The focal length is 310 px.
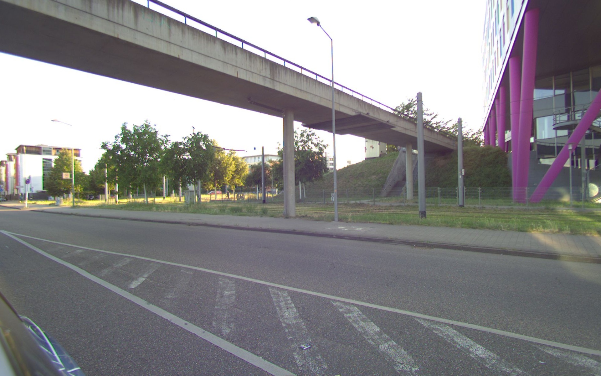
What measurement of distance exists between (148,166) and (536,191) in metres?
36.1

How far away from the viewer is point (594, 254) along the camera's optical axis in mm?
6913

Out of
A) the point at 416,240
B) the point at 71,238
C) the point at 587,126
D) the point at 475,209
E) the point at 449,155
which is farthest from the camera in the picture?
the point at 449,155

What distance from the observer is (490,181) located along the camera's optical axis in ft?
101

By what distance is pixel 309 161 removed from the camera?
3321cm

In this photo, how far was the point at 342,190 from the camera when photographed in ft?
135

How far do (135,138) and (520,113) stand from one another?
30.4m

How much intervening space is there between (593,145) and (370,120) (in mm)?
22264

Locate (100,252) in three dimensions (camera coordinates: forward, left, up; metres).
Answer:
(7.85, 4.90, -1.59)

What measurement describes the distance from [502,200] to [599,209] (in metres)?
9.16

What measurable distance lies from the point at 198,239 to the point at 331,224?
5747mm

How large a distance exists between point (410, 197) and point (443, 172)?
23.8ft

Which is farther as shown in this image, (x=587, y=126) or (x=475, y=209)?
(x=587, y=126)

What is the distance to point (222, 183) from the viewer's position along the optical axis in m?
56.9

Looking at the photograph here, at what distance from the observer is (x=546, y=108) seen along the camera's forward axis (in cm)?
3005

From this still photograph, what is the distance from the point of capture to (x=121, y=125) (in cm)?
2788

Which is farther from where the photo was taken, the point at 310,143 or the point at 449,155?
the point at 449,155

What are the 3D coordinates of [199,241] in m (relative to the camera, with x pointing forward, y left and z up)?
(9.90, 3.04, -1.66)

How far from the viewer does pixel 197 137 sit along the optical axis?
79.2 feet

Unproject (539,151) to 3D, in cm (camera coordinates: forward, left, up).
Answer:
(3074, -2403, 339)

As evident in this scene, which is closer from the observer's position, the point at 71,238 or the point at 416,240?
the point at 416,240

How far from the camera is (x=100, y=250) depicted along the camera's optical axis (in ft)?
26.7

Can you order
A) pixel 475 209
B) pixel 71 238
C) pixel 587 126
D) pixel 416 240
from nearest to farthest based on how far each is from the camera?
pixel 416 240 < pixel 71 238 < pixel 475 209 < pixel 587 126
